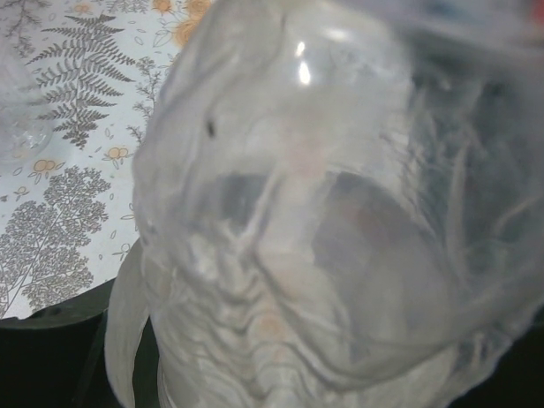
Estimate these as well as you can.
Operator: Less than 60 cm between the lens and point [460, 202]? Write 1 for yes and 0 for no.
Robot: 1
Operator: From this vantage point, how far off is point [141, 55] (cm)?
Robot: about 33.8 cm
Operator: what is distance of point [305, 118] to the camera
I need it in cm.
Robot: about 27.0 cm
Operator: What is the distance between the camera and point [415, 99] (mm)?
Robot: about 282 mm
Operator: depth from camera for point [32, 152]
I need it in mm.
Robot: about 288 mm
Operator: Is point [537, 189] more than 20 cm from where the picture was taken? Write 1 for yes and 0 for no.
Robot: 1
